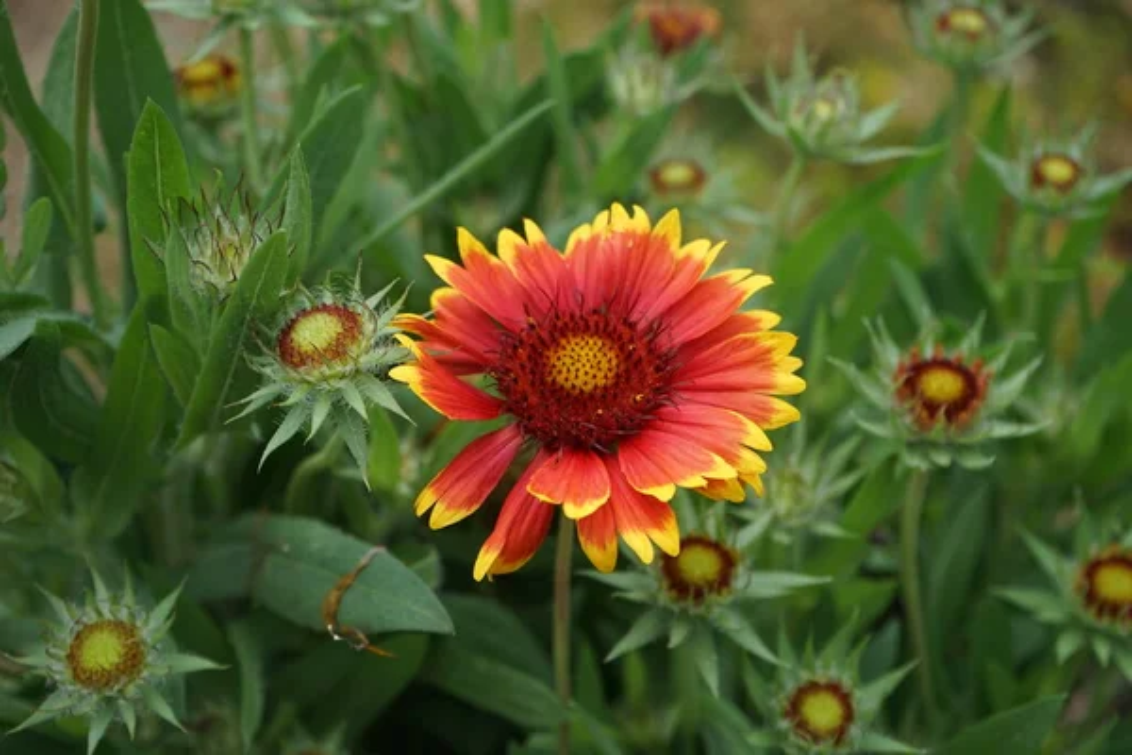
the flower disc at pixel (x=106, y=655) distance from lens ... 376 mm
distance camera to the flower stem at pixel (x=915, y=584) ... 447 mm
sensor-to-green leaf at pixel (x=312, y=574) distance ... 420 mm
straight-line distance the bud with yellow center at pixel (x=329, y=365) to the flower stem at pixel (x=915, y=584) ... 160 mm
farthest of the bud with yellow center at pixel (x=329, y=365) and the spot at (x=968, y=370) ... The spot at (x=968, y=370)
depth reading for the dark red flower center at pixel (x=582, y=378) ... 379 mm
